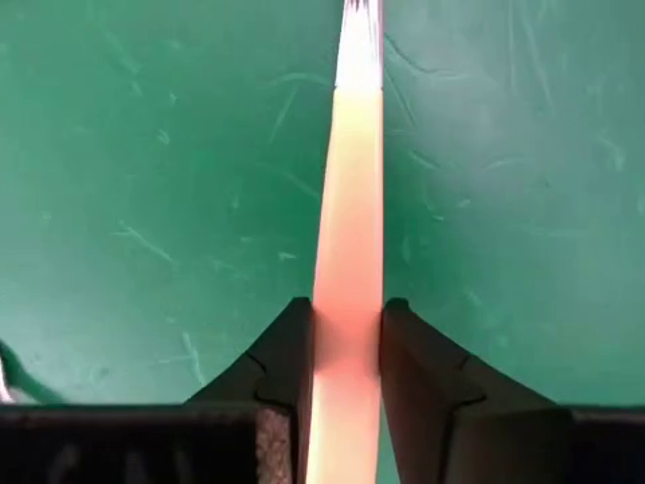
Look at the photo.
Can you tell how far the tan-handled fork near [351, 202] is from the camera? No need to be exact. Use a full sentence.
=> The picture puts the tan-handled fork near [351, 202] at a depth of 0.10 meters.
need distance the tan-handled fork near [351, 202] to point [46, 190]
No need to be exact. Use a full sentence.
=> From the tan-handled fork near [351, 202] to point [46, 190] it is 0.10 meters.
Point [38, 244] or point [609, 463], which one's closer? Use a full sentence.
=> Looking at point [609, 463] and point [38, 244], what sits nearer the lens is point [609, 463].
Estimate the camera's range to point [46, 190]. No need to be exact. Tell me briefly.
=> The camera sees point [46, 190] at a depth of 0.13 meters.
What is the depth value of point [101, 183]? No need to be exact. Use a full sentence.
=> Seen from the camera, point [101, 183] lies at a depth of 0.13 meters.
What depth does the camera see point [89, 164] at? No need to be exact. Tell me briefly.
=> Point [89, 164] has a depth from the camera of 0.13 meters.
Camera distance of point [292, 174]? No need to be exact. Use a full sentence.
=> From the look of it, point [292, 174] is 0.12 meters from the camera.
